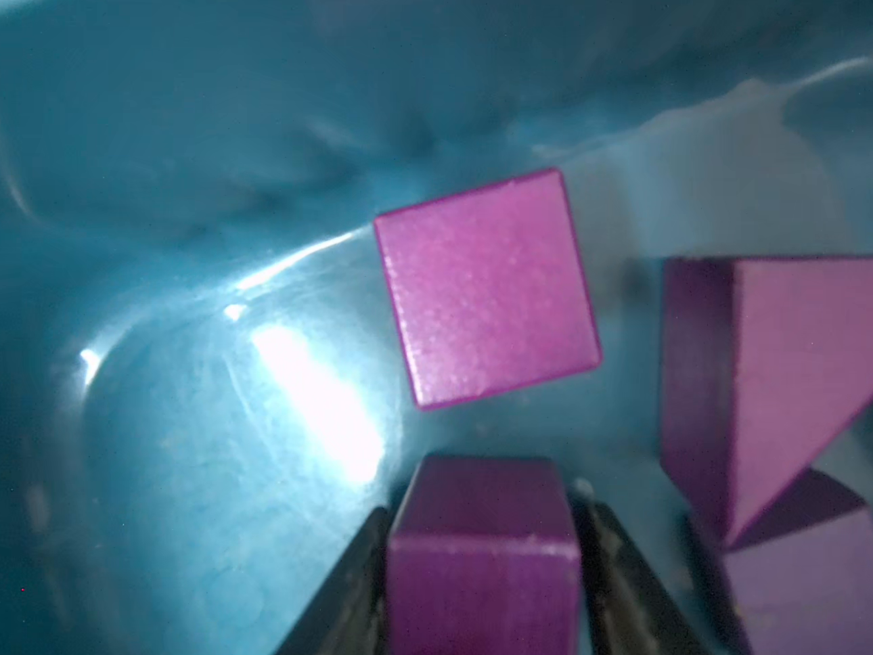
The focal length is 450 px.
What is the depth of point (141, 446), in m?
0.100
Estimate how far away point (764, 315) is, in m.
0.065
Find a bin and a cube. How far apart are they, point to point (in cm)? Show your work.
Bin: at (151, 85), depth ~ 5.3 cm
Cube: at (485, 291), depth ~ 6.7 cm
Gap across the image ~ 4.5 cm
Depth gap = 6.7 - 5.3 = 1.4 cm
Total distance = sqrt(gap across the image**2 + depth gap**2) = sqrt(4.5**2 + 1.4**2) = 4.7 cm
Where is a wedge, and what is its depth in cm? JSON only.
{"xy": [818, 366], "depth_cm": 6.5}
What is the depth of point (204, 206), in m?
0.082
